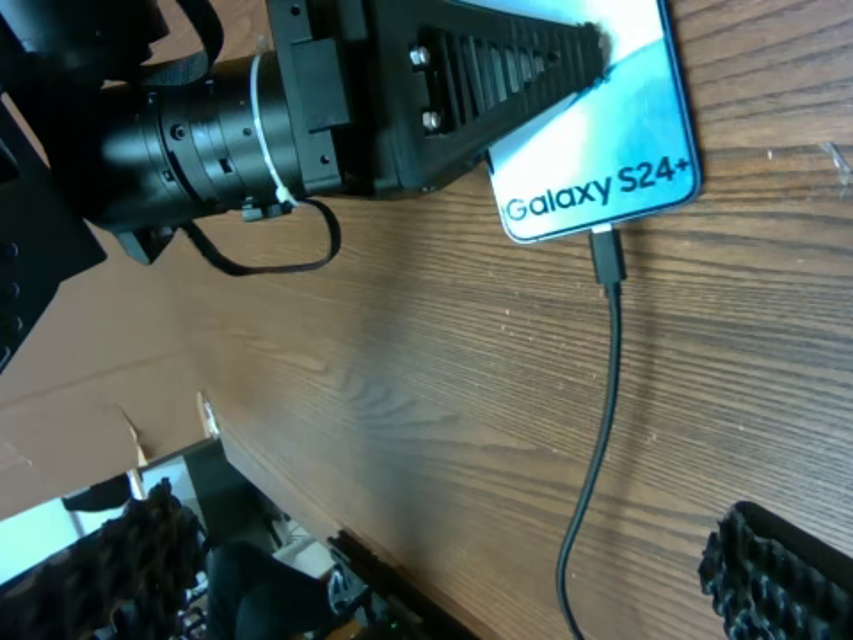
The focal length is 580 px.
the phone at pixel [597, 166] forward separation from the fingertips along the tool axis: 15.9 cm
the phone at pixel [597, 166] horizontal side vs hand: Right
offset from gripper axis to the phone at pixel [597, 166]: Right by 5.0 cm, up by 3.1 cm
